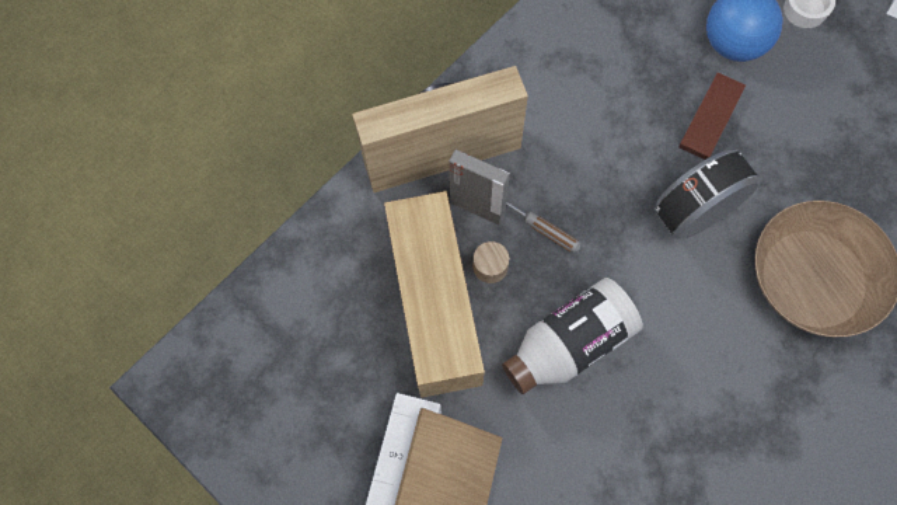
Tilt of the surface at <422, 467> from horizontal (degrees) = 37
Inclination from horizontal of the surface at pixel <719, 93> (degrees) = 0
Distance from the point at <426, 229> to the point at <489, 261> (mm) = 64
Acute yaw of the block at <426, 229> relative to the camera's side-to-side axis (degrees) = 79
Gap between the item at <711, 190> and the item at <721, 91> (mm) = 24
